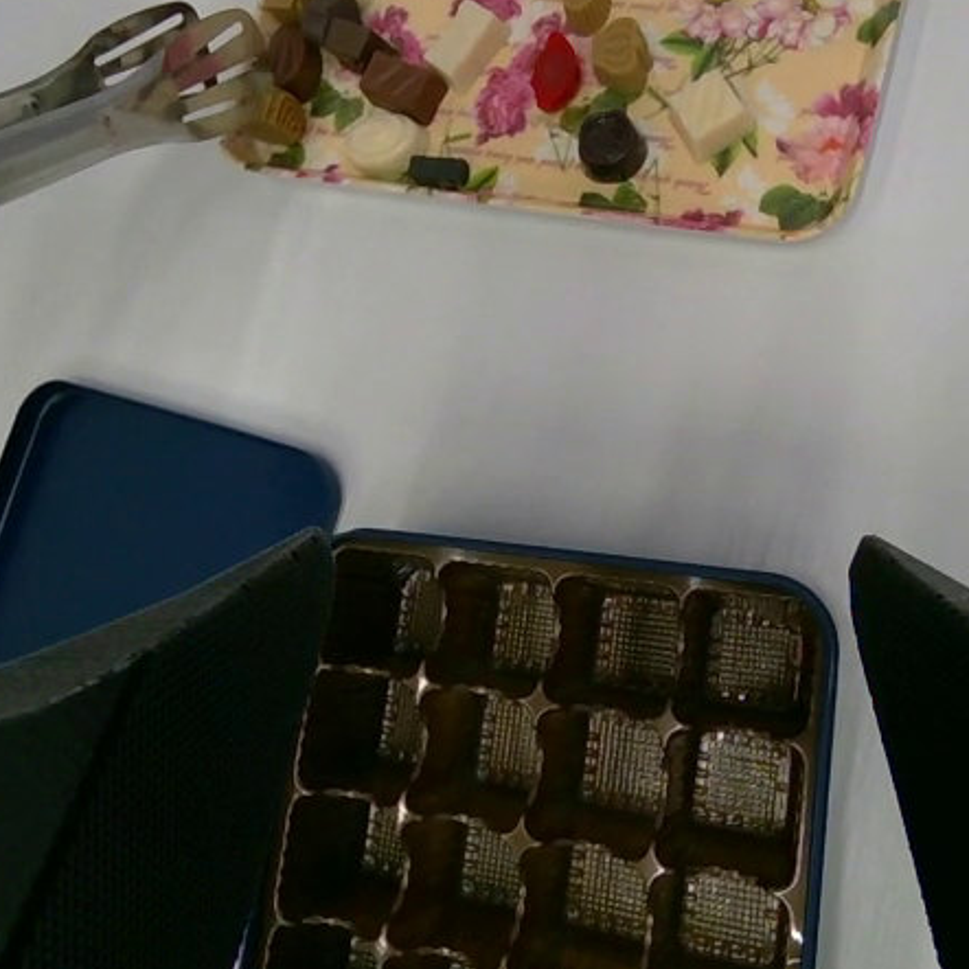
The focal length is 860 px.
Prompt: Which side of the blue lid would you tap to send it away from the middle of the picture, left or right?
Response: Right

Prompt: Reading the camera's view from left to right, is the gripper reached after the blue lid?
Response: Yes

